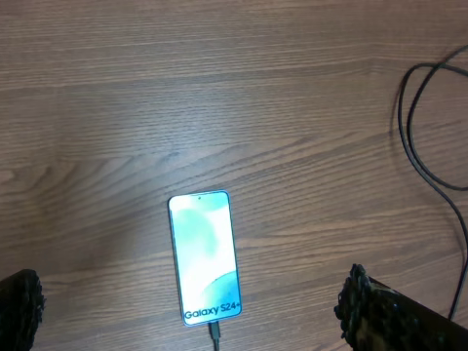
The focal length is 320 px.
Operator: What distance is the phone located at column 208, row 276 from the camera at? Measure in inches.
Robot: 15.3in or so.
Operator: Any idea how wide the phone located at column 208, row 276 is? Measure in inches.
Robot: That'd be about 2.9in.
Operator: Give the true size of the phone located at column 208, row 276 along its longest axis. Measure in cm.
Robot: Probably 15.7cm.
